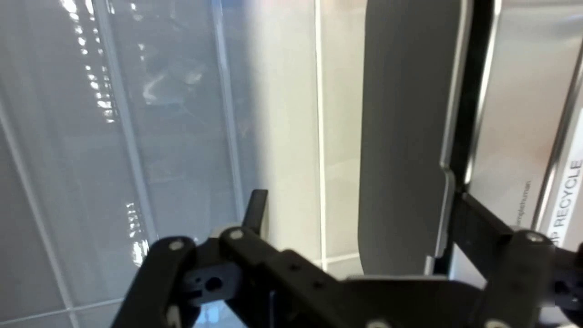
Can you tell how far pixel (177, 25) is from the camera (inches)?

13.0 inches

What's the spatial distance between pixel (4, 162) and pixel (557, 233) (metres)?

0.448 metres

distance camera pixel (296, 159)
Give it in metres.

0.406 metres

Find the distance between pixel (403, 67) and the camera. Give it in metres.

0.192 metres

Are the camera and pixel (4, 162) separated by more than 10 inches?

yes

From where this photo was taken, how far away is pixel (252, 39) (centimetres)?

35.3 centimetres

